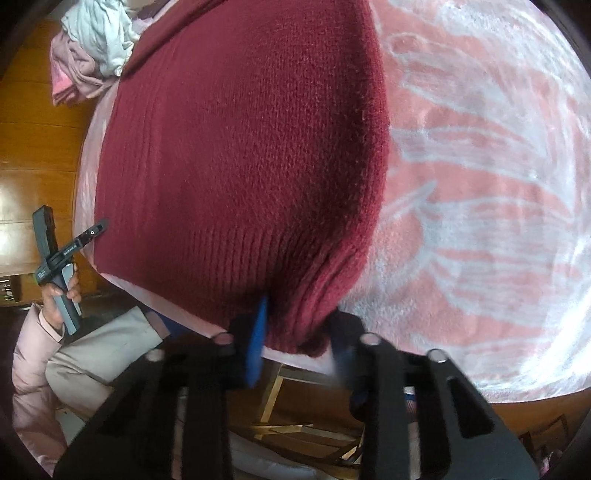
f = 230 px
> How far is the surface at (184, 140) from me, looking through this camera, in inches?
6.8
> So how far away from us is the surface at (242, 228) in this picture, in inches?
5.4
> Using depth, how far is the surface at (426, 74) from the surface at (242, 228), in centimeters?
14.6
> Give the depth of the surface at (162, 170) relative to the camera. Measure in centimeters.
18.8
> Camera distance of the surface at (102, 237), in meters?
0.245
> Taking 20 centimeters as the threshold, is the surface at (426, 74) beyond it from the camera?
no
